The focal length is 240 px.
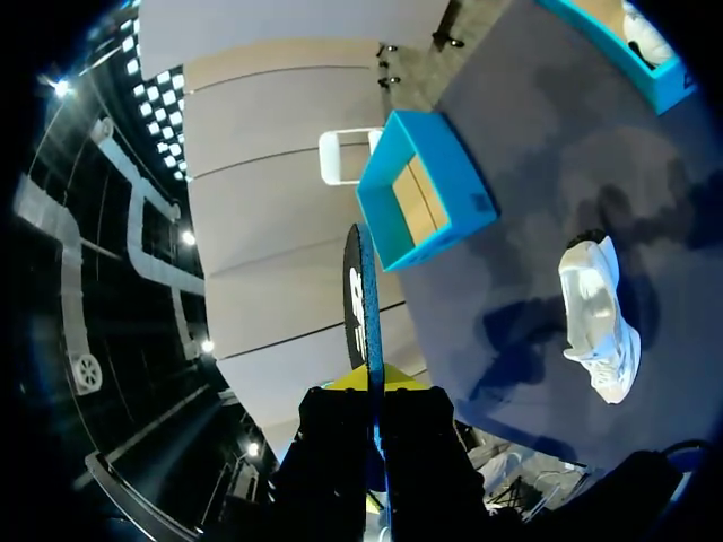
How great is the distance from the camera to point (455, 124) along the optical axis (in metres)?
0.458

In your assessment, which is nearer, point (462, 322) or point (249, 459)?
point (462, 322)

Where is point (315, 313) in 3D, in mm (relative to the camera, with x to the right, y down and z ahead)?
(-438, 252, 1634)

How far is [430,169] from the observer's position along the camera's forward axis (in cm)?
41.2

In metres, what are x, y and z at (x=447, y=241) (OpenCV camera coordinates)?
(0.163, -0.085, 0.534)

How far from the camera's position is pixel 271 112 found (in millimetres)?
1449

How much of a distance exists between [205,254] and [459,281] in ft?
5.956

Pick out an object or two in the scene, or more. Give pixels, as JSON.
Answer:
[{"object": "insole", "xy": [359, 294]}]

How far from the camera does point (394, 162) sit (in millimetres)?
650

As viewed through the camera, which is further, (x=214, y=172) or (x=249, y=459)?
(x=249, y=459)

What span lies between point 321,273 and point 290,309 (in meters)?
0.361

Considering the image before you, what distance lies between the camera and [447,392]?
0.845m

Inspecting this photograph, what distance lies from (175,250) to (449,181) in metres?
6.362

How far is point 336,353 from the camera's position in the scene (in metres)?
1.673

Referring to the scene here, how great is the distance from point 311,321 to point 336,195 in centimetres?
102.3

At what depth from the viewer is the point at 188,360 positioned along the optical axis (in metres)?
4.220

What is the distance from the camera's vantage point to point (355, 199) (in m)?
1.935

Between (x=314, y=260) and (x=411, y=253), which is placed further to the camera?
(x=314, y=260)
